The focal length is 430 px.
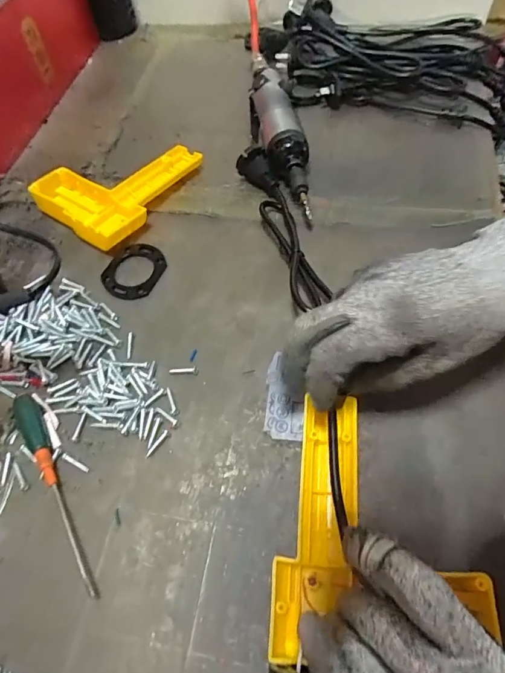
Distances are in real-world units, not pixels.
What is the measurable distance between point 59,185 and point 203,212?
14.9cm

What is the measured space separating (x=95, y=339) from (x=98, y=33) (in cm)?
52.2

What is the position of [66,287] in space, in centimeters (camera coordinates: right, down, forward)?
(-16.4, -4.3, 38.1)

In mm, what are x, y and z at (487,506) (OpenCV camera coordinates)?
(145, 105, 267)

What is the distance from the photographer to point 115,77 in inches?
22.90

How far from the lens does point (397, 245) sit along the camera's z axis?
1.256ft

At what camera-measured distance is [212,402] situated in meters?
0.322

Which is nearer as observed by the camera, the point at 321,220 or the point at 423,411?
the point at 423,411

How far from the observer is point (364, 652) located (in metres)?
0.190

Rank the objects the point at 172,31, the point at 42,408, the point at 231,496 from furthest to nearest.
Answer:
1. the point at 172,31
2. the point at 42,408
3. the point at 231,496

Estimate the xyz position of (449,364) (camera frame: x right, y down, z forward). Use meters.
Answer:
(0.112, 0.016, 0.246)

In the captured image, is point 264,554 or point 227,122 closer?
point 264,554

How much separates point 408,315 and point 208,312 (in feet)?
0.601

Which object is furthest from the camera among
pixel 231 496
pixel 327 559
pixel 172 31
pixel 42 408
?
pixel 172 31

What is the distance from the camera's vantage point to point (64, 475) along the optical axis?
0.300 m

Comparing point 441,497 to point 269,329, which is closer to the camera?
point 441,497

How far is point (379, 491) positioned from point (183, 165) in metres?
0.363

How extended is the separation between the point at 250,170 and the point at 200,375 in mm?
219

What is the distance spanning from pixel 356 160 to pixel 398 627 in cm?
42.3

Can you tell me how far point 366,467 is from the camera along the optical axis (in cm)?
28.9

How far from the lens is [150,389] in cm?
32.6

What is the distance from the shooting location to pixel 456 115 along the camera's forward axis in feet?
1.486

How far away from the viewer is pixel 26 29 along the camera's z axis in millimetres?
476
